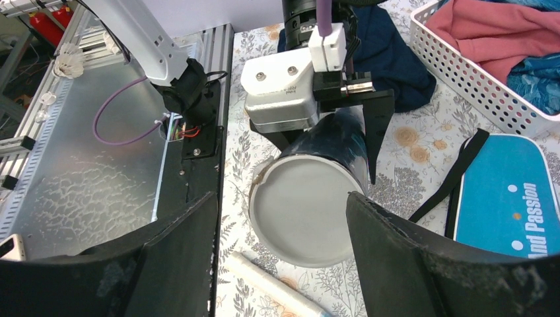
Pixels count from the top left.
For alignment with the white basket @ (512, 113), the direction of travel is right.
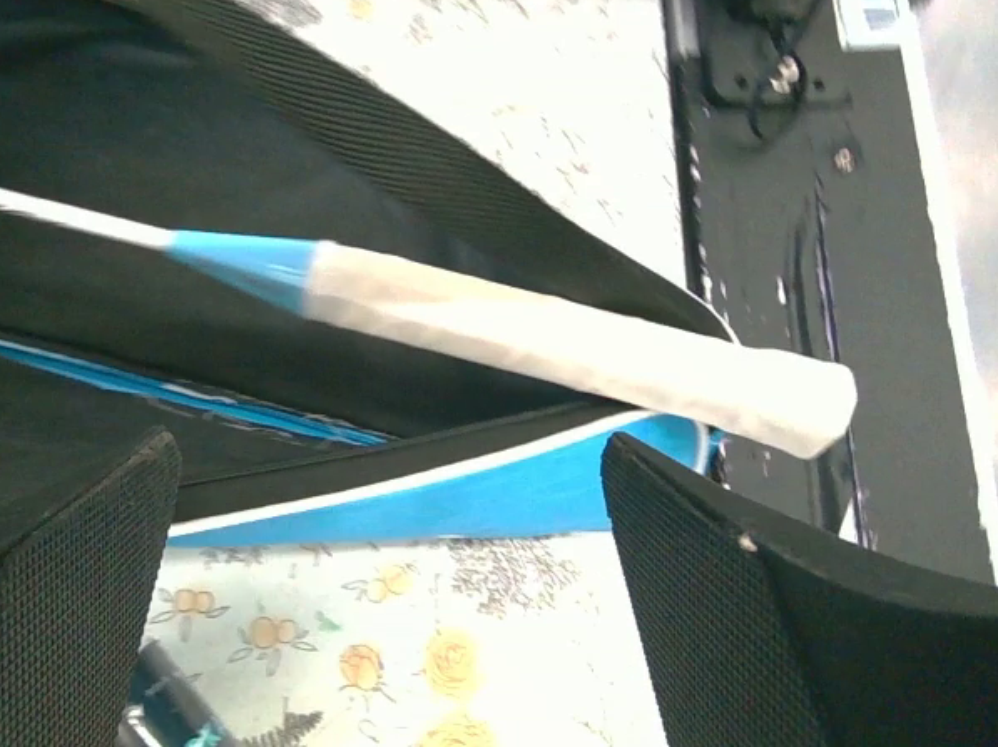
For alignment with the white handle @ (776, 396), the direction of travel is right.
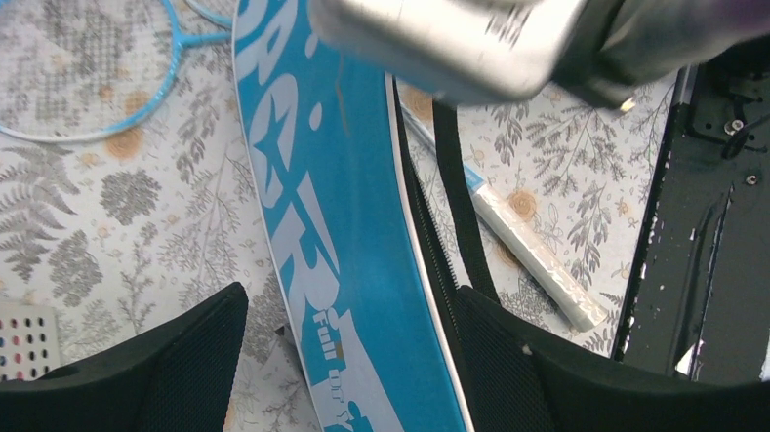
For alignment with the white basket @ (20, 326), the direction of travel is left.
